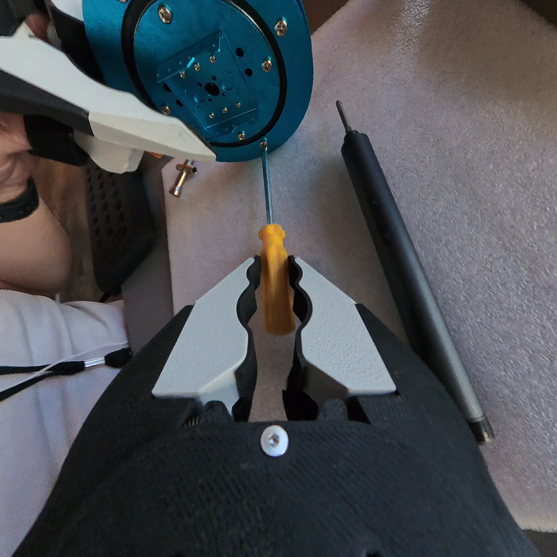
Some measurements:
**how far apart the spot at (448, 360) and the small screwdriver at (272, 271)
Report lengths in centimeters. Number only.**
9.1

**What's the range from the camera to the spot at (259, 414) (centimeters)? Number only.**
14.6

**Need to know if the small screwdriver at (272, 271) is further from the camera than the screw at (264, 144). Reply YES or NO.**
NO

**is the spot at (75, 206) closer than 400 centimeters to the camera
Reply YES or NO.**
YES

